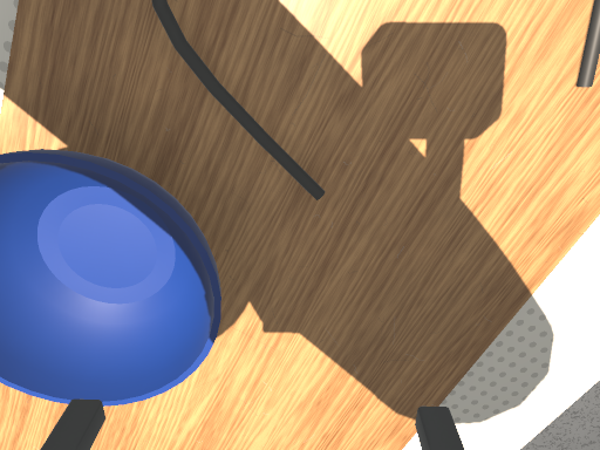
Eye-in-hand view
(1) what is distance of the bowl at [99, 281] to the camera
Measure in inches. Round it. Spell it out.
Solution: nine inches
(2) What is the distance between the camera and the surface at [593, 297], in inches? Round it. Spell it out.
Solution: nine inches
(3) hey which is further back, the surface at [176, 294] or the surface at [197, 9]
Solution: the surface at [176, 294]
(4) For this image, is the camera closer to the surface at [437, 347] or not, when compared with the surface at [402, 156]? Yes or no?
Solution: no
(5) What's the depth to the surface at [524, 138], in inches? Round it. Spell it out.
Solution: eight inches
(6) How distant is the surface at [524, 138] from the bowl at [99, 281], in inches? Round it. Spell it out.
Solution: eight inches
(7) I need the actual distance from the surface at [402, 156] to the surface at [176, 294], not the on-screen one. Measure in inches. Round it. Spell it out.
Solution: five inches
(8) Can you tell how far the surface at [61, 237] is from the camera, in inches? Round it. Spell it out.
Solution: eight inches
